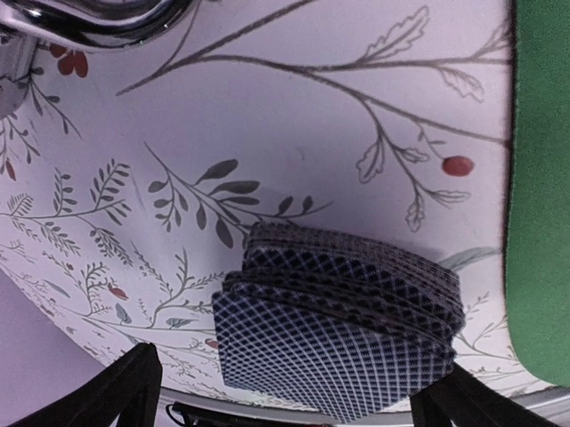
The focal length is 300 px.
Q1. Tell me the distance from the viewpoint to the surface at column 408, row 41.
A. 68 mm
B. 48 mm
A1. B

Q2. Is the surface at column 55, row 74 less than 38 mm away from where the picture was taken?
A. Yes
B. No
A2. B

Q3. How far off is the surface at column 280, row 355 from whoever took this picture?
A. 84 mm
B. 137 mm
A3. A

Q4. What's the camera depth reading for the surface at column 419, row 160?
A. 100 mm
B. 159 mm
C. 40 mm
D. 63 mm
A4. D

Q5. Identify whichever of the surface at column 38, row 184 and the surface at column 487, row 249 lies farther from the camera.
A. the surface at column 38, row 184
B. the surface at column 487, row 249
A5. A

Q6. Guess how far the surface at column 89, row 46 is from the lens.
A. 27 mm
B. 15 mm
C. 48 mm
A6. C

